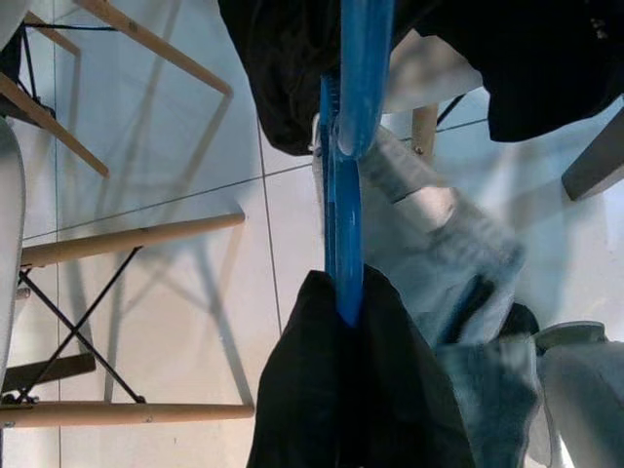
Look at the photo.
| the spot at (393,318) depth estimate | 7.2 centimetres |
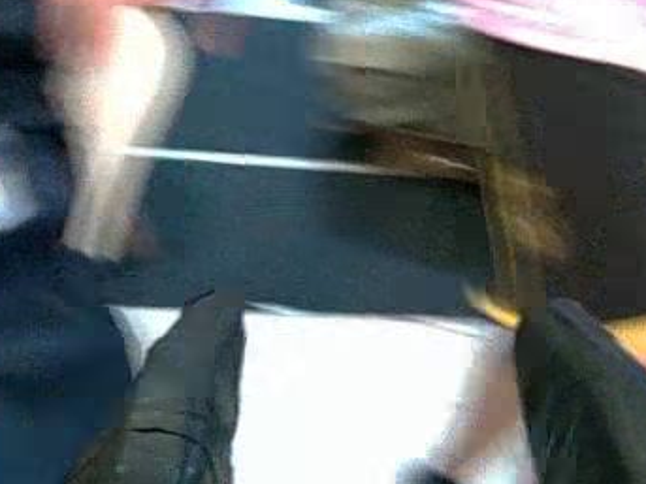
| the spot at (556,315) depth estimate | 10.0 centimetres |
